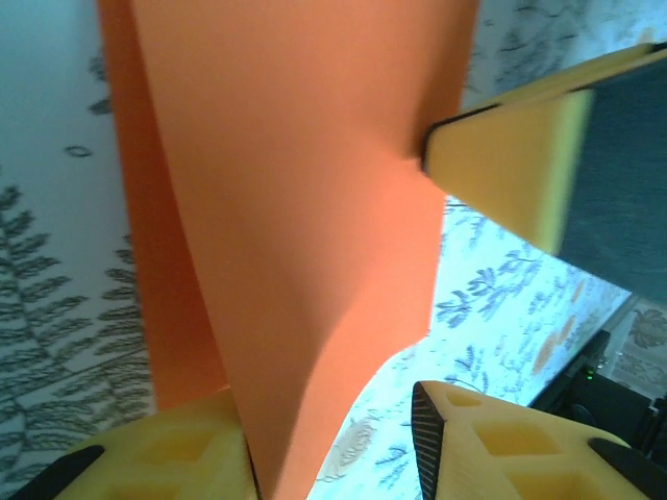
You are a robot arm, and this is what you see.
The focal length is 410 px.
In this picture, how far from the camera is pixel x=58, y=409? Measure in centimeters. ~7.3 cm.
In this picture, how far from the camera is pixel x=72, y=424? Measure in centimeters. ~7.6 cm.
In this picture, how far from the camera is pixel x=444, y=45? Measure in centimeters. ~10.9 cm.
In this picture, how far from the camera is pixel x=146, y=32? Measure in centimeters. ~6.2 cm.
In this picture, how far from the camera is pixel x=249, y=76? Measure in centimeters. ~7.5 cm.
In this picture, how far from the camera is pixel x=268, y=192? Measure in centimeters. ~8.6 cm.
